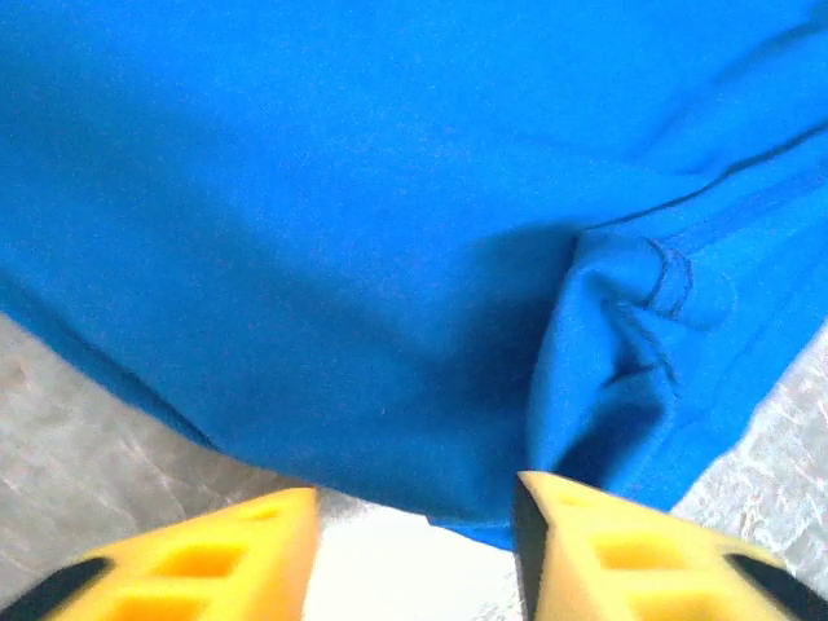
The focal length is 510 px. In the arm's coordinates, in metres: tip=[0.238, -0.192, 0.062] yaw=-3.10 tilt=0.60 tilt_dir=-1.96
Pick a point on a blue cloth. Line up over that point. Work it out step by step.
Blue cloth: pixel (409, 252)
Where the gripper would land: (374, 460)
Gap right in the image ≈ 0.010 m
Gap up in the image ≈ 0.056 m
Image right, in the arm's axes = (cos(yaw), sin(yaw)) = (cos(-3.10), sin(-3.10)) = (-0.999, -0.042)
Image up, in the arm's axes = (-sin(yaw), cos(yaw)) = (0.042, -0.999)
Move = gap right × image right + gap up × image up = 0.010 × (-0.999, -0.042) + 0.056 × (0.042, -0.999) = (-0.008, -0.056) m
New position = tip + move = (0.238, -0.192) + (-0.008, -0.056) = (0.230, -0.248) m
Length of the move = √((-0.008)² + (-0.056)²) = 0.057 m
Lined up to begin with (within 0.02 m)? 0.057 ≥ 0.02, so no
